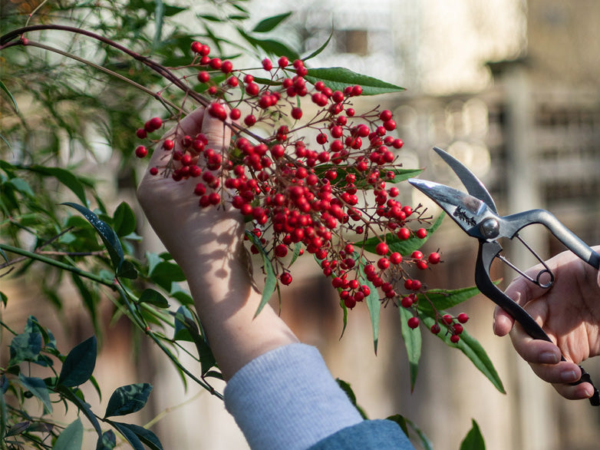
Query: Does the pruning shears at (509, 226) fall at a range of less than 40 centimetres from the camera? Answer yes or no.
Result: No
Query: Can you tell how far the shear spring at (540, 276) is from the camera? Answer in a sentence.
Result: Seen from the camera, the shear spring at (540, 276) lies at a depth of 82.8 centimetres.
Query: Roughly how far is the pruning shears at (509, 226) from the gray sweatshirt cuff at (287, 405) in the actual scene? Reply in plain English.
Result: Straight-line distance, the pruning shears at (509, 226) to the gray sweatshirt cuff at (287, 405): 20.4 centimetres.
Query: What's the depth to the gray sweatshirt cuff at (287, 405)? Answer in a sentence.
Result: The gray sweatshirt cuff at (287, 405) sits 67.8 centimetres from the camera.
